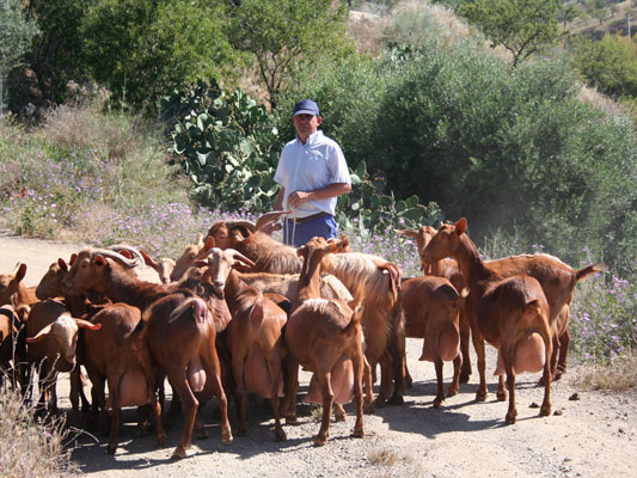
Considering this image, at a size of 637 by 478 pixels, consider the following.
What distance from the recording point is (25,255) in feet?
40.0

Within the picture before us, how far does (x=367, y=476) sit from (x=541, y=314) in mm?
2016

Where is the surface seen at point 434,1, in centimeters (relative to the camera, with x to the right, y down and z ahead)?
(542, -1109, 3842)

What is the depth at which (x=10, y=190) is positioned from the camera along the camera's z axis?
49.4 ft

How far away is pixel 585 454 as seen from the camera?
5941 mm

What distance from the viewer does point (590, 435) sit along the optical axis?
20.7ft

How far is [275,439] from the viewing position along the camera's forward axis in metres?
6.13

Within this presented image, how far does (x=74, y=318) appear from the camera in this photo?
619 cm

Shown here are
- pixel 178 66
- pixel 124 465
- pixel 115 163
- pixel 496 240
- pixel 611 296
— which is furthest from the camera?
pixel 178 66

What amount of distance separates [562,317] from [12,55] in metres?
18.8

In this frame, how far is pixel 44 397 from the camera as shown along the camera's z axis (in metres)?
6.16

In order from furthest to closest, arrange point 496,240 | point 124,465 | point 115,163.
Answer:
point 115,163 → point 496,240 → point 124,465

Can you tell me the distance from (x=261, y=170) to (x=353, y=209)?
89.5 inches

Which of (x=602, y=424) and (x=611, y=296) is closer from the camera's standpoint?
(x=602, y=424)

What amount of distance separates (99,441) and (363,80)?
13.7 meters

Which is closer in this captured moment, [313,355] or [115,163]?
[313,355]

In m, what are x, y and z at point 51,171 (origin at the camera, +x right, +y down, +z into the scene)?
(-4.89, -1.24, 15.04)

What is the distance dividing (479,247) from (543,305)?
760 centimetres

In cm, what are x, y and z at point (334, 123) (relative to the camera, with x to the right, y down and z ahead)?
(35, -258, 1836)

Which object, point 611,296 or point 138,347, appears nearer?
point 138,347

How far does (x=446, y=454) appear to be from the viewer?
5871 millimetres

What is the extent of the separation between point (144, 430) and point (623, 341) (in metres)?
4.97

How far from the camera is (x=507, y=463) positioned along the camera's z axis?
5.77 meters
